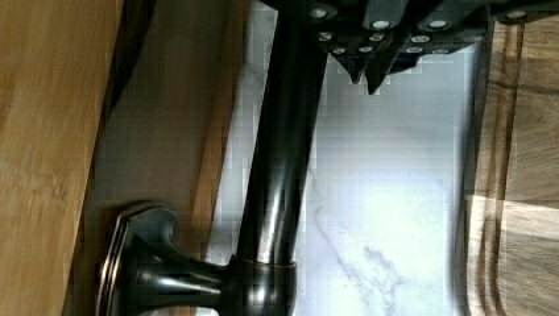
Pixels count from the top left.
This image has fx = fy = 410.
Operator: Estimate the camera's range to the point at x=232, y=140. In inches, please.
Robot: About 9.1 inches.
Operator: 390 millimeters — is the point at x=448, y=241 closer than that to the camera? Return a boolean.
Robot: True
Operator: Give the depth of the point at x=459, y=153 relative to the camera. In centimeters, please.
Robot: About 21.5 centimeters.
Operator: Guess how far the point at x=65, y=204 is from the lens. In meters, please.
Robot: About 0.114 meters.
